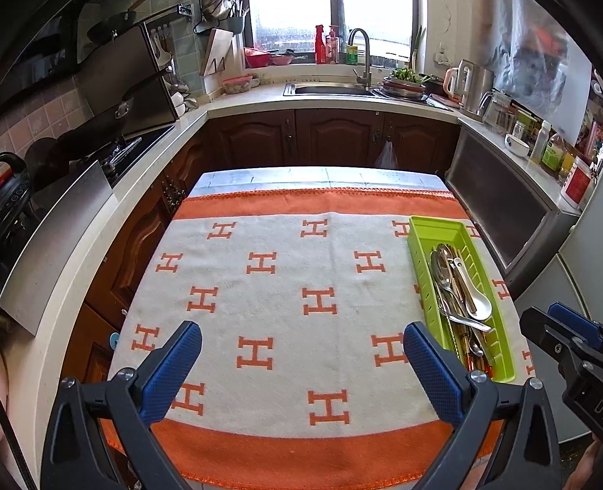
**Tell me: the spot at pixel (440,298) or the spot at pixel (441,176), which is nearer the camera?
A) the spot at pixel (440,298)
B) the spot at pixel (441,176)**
A

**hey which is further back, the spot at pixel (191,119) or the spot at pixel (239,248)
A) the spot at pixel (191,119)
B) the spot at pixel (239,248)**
A

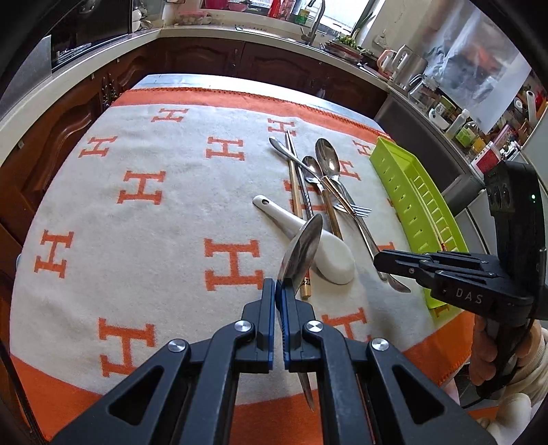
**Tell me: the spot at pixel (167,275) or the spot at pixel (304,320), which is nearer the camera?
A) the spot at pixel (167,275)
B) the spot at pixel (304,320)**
B

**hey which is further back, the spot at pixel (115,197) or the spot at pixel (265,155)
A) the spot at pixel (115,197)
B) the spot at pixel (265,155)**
B

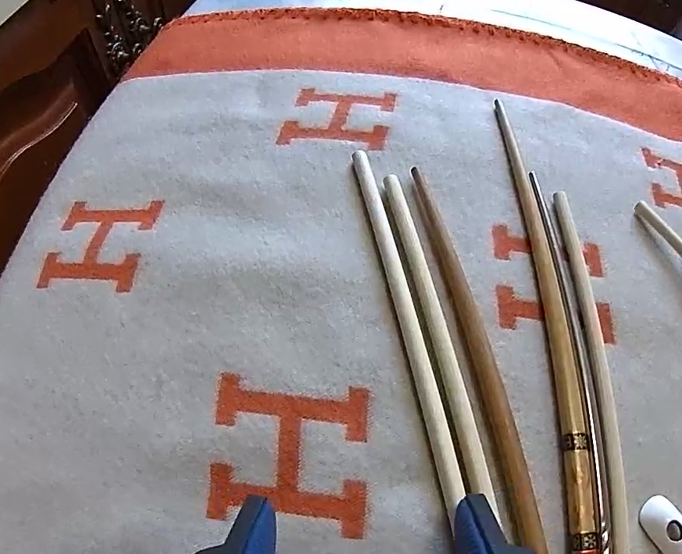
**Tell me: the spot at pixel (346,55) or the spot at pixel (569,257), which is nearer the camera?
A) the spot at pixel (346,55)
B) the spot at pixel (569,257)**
B

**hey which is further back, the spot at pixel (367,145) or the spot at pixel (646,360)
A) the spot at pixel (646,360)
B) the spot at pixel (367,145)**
B

